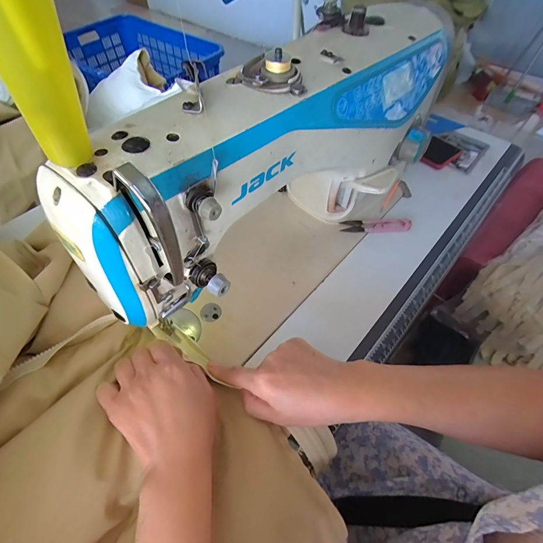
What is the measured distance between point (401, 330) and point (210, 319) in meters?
0.23

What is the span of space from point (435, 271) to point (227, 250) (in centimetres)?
28.9

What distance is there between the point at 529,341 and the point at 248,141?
0.66m

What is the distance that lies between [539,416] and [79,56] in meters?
2.37

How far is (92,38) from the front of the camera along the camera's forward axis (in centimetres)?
194.5

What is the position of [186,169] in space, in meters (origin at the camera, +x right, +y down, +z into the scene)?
(-0.056, -0.068, 0.221)

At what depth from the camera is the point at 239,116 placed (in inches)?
9.76

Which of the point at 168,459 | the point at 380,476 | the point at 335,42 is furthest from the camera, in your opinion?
the point at 380,476

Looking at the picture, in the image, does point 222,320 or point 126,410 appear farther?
point 222,320

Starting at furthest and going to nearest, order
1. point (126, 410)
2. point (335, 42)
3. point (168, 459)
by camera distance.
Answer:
point (335, 42) → point (126, 410) → point (168, 459)

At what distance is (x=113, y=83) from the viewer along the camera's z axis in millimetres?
749

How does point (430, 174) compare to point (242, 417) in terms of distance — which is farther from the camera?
point (430, 174)

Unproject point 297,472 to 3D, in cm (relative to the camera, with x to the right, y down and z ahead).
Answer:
(2.3, 18.0, 29.9)

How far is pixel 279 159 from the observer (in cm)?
28.4

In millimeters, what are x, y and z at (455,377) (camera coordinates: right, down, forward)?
(167, 96, 302)

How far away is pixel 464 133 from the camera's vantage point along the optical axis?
2.077ft

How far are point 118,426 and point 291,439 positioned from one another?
0.503ft

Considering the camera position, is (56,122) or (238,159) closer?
(56,122)

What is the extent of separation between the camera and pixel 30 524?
0.23 m

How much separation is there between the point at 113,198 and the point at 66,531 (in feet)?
0.77

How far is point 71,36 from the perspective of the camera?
71.11 inches

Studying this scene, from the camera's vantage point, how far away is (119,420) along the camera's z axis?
27.0 centimetres

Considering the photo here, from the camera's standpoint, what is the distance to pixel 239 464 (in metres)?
0.28
